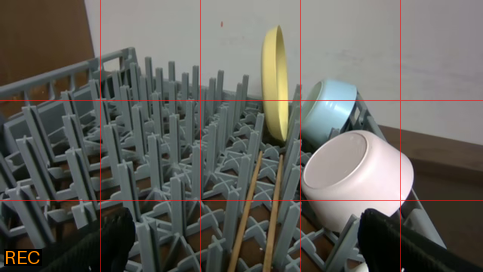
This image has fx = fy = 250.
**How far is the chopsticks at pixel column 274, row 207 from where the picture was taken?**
Roughly 11.6 inches from the viewpoint.

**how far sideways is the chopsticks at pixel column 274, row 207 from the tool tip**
Should be 1.5 inches to the right.

